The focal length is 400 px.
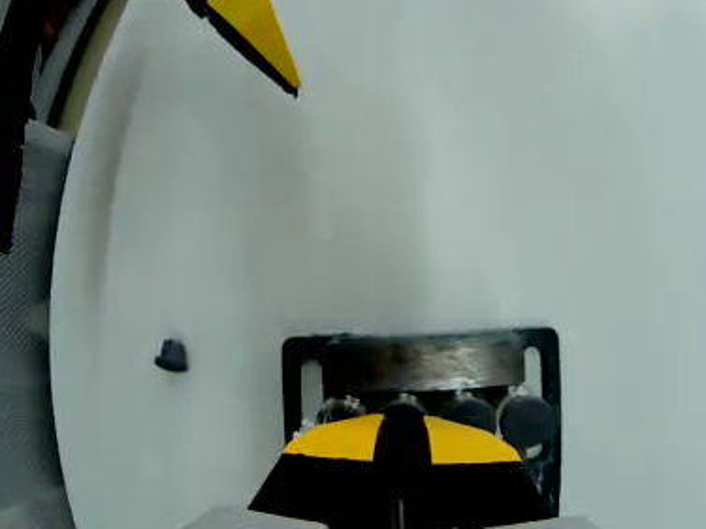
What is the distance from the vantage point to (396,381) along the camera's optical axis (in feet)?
0.488

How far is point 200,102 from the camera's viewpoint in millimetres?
237

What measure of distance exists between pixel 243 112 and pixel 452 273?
15.9cm

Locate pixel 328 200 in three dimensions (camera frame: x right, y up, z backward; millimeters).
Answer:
(-13, 34, -213)

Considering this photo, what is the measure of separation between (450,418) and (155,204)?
20.6 centimetres

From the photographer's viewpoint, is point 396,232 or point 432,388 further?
point 396,232

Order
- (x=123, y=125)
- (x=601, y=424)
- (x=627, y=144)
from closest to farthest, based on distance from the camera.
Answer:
1. (x=601, y=424)
2. (x=627, y=144)
3. (x=123, y=125)

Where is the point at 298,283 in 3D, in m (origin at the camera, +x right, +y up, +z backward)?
(-0.028, -0.010, -0.207)

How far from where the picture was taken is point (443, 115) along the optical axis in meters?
0.214

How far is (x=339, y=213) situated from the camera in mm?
211

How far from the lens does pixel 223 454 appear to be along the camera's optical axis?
19.5 centimetres

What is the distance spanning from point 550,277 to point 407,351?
0.094m

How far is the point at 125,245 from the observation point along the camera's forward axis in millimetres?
225

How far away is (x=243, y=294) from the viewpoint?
0.210m

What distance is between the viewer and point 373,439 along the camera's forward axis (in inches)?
3.74

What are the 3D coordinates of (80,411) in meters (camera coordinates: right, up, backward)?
(-0.185, -0.101, -0.211)

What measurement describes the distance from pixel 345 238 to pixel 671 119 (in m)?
0.234

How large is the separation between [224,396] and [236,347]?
2.8 centimetres

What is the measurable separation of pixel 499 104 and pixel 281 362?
0.189 meters

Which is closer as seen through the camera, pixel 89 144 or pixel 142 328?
pixel 142 328

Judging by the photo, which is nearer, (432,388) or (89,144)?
(432,388)

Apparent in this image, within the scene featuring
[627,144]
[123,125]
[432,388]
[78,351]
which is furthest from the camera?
[123,125]

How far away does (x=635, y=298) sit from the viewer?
182mm
